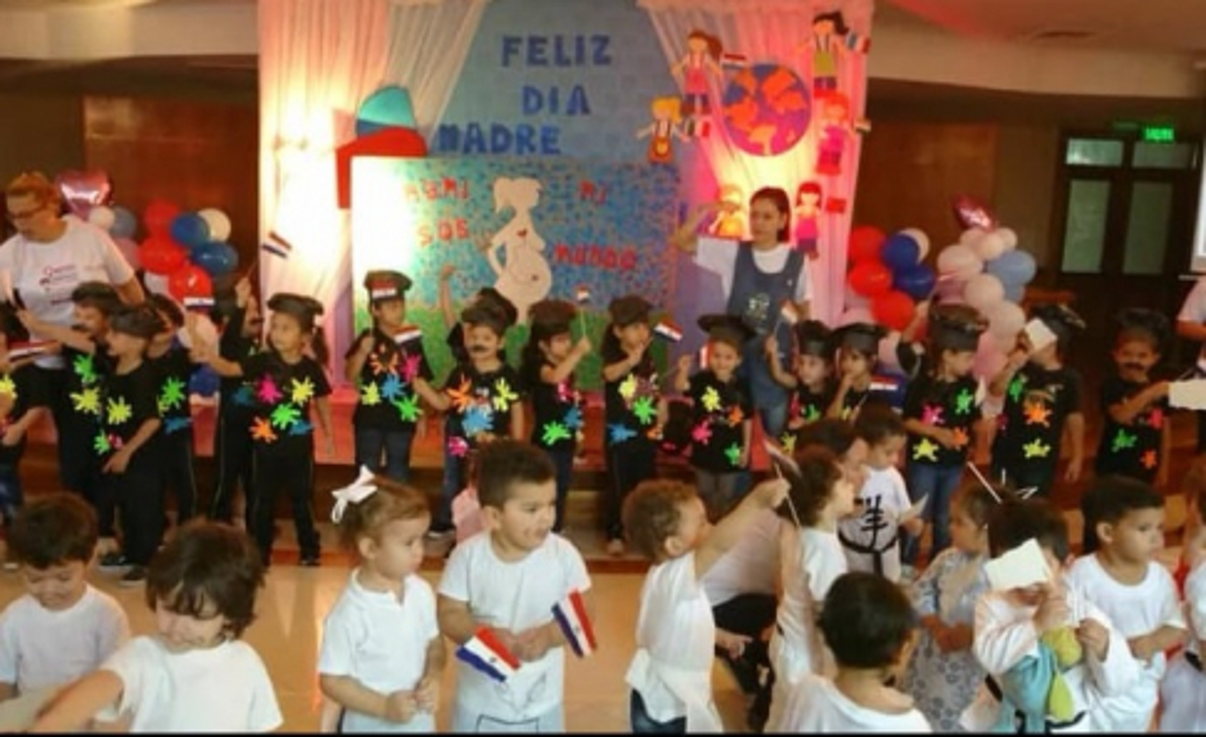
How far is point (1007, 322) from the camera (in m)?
6.230
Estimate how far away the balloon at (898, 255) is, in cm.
660.9
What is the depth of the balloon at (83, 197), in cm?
681.2
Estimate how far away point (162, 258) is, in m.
6.676
